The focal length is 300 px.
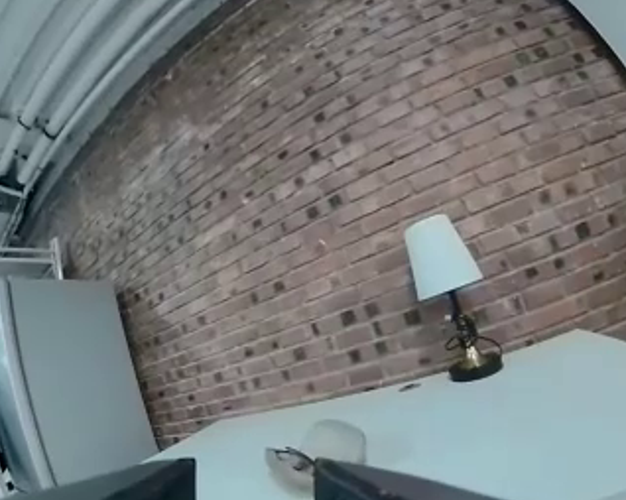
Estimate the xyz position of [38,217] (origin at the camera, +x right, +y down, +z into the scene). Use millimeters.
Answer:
(-2018, -360, 1699)

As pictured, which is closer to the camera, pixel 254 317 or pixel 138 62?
pixel 254 317

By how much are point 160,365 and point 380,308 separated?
37.46 inches

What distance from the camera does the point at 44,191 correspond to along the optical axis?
1.700 metres

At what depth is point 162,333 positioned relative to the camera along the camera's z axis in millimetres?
1123

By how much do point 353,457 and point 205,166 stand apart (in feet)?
3.665

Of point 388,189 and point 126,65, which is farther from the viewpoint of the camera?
point 126,65

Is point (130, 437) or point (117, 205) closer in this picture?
point (130, 437)

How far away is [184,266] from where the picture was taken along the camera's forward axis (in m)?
1.120

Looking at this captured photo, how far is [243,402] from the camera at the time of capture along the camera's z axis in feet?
3.124

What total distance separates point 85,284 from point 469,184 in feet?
4.752

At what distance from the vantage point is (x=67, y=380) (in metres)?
0.778

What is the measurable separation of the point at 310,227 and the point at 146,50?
4.362ft

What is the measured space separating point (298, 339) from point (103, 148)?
4.985 ft

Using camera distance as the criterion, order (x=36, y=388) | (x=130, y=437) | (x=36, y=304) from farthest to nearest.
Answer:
(x=130, y=437) → (x=36, y=304) → (x=36, y=388)

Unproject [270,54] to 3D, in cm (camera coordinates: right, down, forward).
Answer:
(-13.7, -77.4, 110.8)

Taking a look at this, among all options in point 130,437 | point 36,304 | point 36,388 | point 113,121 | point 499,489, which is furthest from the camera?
point 113,121

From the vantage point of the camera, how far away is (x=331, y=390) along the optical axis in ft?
2.823

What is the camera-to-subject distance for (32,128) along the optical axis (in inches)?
47.95

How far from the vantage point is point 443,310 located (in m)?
0.799

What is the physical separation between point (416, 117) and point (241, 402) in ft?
3.637

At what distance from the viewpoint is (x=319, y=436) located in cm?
42.6

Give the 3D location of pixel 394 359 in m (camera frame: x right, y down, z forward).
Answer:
(0.243, 0.304, 0.818)
